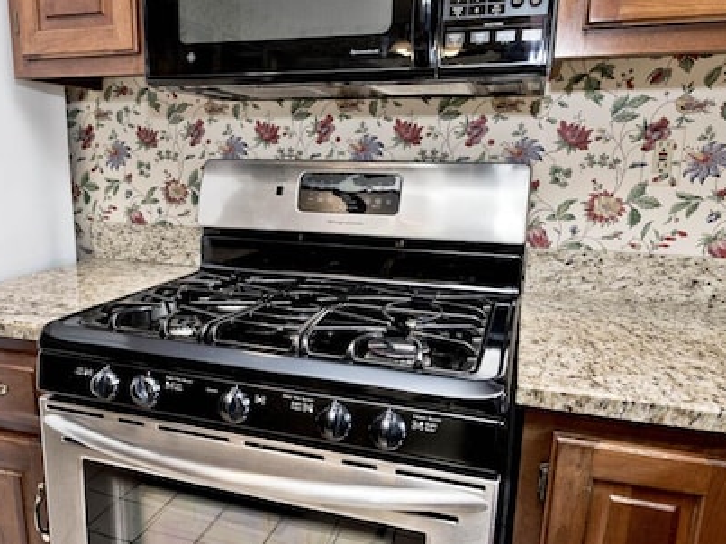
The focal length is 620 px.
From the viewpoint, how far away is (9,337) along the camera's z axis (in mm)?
1106

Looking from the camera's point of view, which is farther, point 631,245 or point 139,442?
point 631,245

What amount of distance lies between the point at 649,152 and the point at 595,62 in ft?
0.73

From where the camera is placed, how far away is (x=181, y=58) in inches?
48.5

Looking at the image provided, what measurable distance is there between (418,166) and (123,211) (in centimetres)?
88

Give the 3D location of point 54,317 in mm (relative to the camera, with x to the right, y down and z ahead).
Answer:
(-590, 88, 1114)

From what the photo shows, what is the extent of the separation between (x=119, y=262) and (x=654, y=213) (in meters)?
1.37

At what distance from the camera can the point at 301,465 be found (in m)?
0.92

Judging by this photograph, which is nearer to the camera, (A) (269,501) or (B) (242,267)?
(A) (269,501)

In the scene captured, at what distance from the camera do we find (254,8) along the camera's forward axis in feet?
3.86

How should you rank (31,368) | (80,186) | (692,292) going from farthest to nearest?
(80,186) > (692,292) > (31,368)

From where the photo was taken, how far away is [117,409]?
101 cm

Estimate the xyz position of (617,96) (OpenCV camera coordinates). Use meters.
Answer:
(0.53, -0.37, 1.39)

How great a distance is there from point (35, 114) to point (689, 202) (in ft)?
5.11

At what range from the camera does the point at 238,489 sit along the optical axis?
95 centimetres

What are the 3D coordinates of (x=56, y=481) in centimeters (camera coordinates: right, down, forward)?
(-57, 39, 107)

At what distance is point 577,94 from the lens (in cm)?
141

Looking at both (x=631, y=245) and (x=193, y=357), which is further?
(x=631, y=245)

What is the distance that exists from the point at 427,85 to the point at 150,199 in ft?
2.90

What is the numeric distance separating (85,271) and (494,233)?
3.43 ft

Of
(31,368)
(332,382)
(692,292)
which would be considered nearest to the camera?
(332,382)

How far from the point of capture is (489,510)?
87 cm

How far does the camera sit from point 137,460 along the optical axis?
99cm
